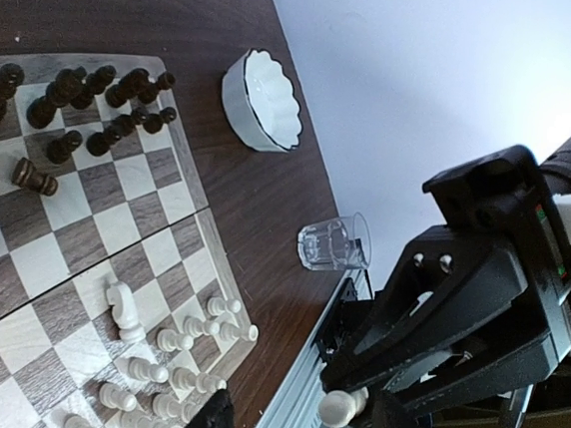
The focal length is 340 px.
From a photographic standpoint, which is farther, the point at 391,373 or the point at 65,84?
the point at 65,84

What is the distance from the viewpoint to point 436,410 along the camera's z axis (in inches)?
3.88

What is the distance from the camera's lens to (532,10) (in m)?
0.44

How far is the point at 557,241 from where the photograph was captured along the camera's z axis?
93 mm

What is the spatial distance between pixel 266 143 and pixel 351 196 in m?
0.36

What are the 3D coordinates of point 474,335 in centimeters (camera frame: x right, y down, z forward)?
(7.7, 4.9, 11.6)

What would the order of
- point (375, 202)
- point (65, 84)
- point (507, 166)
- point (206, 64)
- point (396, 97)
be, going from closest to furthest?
point (507, 166)
point (65, 84)
point (206, 64)
point (396, 97)
point (375, 202)

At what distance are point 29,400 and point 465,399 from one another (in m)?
0.21

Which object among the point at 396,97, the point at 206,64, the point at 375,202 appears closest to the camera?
the point at 206,64

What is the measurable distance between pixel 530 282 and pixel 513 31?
25.17 inches

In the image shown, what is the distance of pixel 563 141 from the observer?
49.3cm

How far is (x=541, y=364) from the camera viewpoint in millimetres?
89

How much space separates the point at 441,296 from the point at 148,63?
10.83 inches

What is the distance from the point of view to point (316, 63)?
2.122ft

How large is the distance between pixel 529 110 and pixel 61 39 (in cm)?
71.2

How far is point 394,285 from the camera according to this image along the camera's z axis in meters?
0.13

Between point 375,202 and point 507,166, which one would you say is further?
point 375,202

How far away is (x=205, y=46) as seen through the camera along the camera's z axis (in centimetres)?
36.6

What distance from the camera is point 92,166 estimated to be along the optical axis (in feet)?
0.64

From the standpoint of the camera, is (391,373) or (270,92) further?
(270,92)

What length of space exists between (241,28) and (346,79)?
264mm

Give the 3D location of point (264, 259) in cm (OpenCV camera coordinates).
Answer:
(-2.6, 5.5, 40.3)

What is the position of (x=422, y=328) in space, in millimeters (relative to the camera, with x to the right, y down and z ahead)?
(43, 36, 96)
